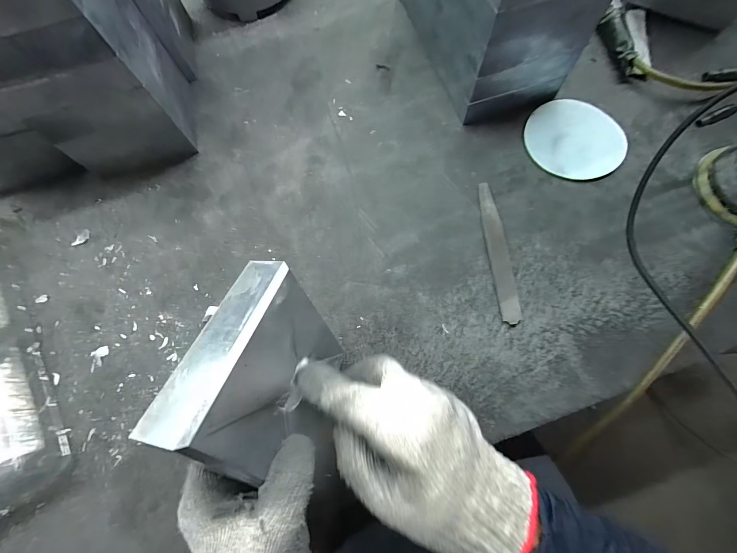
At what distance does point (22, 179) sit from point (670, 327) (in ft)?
2.515

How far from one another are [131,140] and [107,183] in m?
0.079

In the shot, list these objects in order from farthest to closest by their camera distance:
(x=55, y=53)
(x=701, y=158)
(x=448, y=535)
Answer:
(x=701, y=158) > (x=55, y=53) > (x=448, y=535)

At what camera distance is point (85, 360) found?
35.0cm

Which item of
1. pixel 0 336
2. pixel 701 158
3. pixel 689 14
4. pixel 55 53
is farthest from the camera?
pixel 689 14

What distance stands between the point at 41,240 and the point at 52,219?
0.029 metres

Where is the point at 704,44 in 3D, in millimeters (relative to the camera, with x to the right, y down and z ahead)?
(469, -323, 451)

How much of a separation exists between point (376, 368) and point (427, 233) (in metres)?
0.192

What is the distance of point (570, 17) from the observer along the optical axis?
0.323 metres

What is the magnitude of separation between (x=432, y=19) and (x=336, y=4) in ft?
0.621

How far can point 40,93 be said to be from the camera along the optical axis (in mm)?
308

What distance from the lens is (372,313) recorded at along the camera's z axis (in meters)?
0.348

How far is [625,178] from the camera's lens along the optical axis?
0.383m

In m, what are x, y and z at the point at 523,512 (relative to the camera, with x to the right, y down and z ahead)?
(0.101, 0.154, 0.211)

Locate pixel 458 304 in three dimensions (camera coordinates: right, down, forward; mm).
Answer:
(96, 30, 345)

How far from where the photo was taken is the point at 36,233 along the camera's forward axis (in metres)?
0.403

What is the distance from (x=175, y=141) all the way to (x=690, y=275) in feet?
1.961

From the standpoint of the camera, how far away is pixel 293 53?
47.7 centimetres

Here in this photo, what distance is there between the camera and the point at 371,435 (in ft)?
0.662

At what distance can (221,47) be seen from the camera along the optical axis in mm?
484

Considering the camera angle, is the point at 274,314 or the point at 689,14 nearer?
the point at 274,314

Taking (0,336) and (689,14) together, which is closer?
(0,336)

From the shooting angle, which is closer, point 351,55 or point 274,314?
point 274,314
